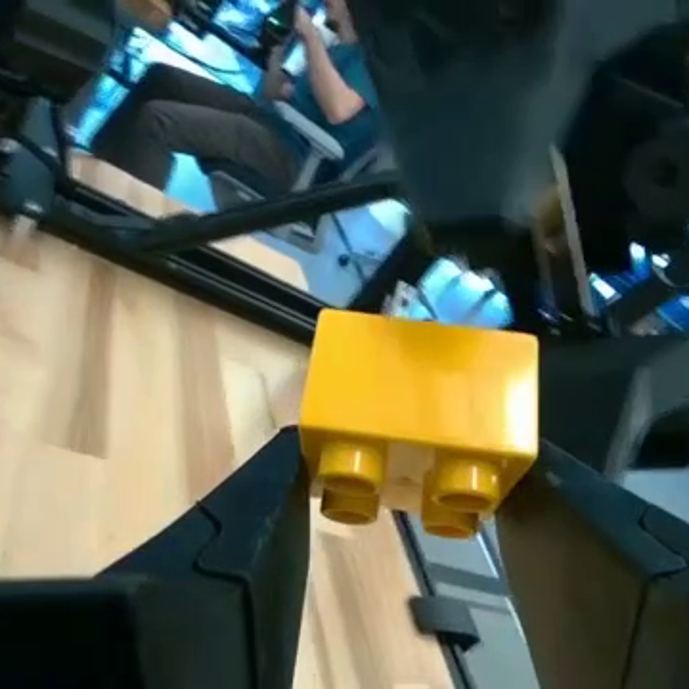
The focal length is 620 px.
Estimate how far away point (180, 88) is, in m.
1.792
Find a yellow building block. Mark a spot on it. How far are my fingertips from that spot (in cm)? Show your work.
Where the fingertips would meet: pixel (407, 458), depth ≈ 11.0 cm
Yellow building block: pixel (420, 391), depth ≈ 8.9 cm
Forward = object depth − fingertip depth = 8.9 − 11.0 = -2.1 cm
Right of the fingertips ≈ 0.0 cm
Down from the fingertips ≈ -1.3 cm
Total distance = √(forward² + right² + down²) = √((-2.1)² + 0.0² + (-1.3)²) = 2.5 cm
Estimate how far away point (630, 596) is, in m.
0.061
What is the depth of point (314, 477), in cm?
9.5
